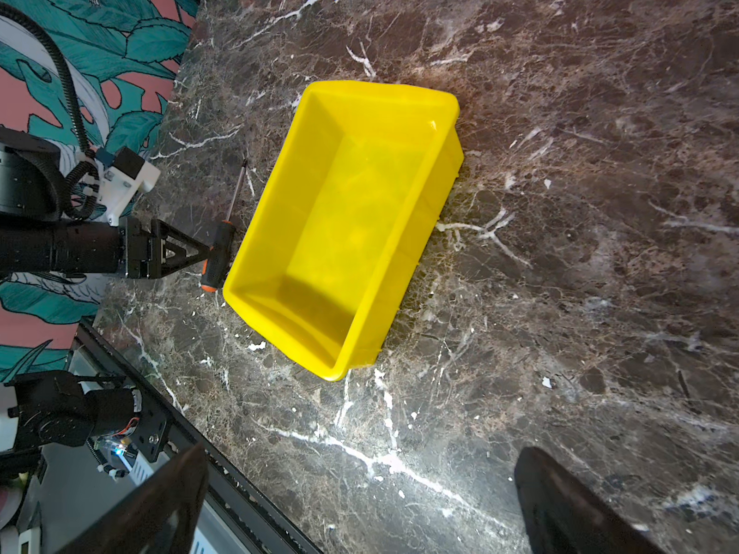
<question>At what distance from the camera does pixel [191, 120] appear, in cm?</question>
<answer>59.1</answer>
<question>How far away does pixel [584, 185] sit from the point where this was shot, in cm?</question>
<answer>26.4</answer>
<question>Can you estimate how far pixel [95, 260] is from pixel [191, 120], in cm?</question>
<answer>37.4</answer>
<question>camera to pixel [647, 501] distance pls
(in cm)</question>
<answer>20.8</answer>
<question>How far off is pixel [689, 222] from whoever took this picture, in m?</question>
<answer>0.229</answer>
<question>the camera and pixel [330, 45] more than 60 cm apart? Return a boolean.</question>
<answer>false</answer>
